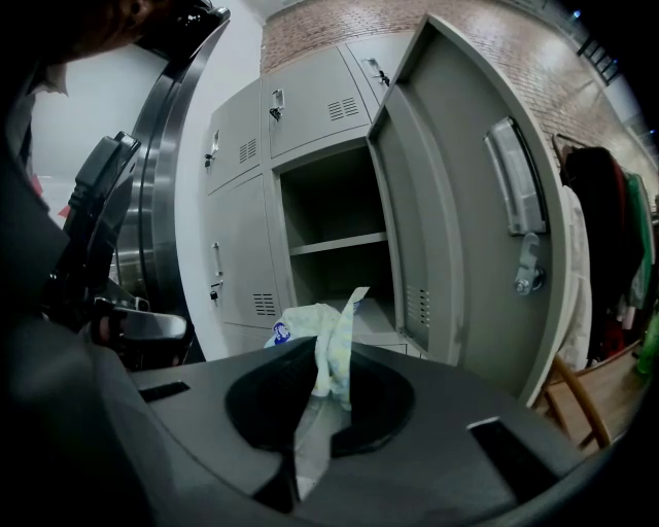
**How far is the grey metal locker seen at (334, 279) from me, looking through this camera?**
I'd say 0.766 metres.

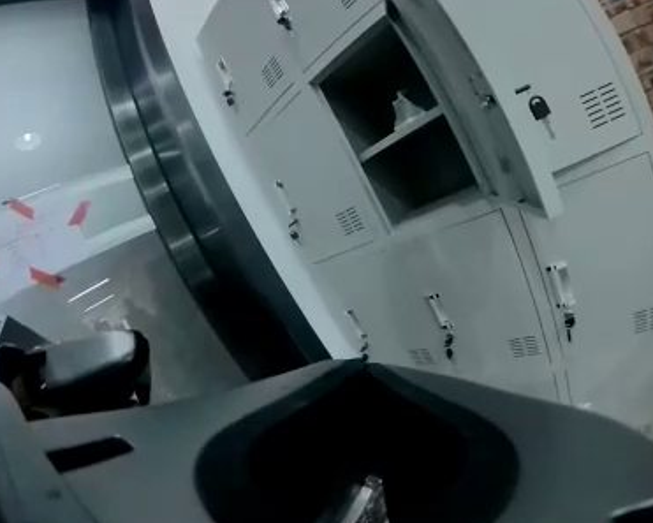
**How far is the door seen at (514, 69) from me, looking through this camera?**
I'd say 0.312 metres.

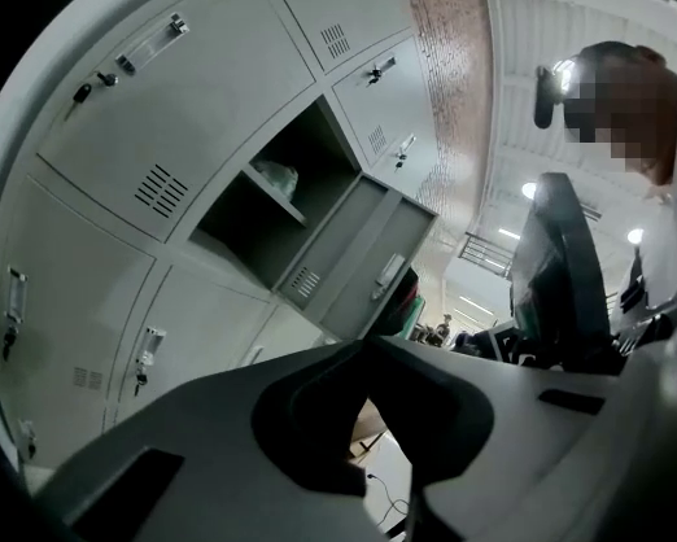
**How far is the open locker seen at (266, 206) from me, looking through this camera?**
I'd say 0.674 metres.

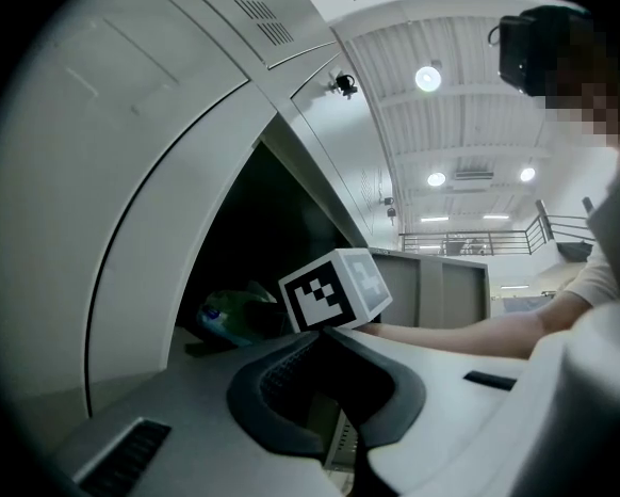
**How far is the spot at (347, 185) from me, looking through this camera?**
I'd say 0.210 metres.

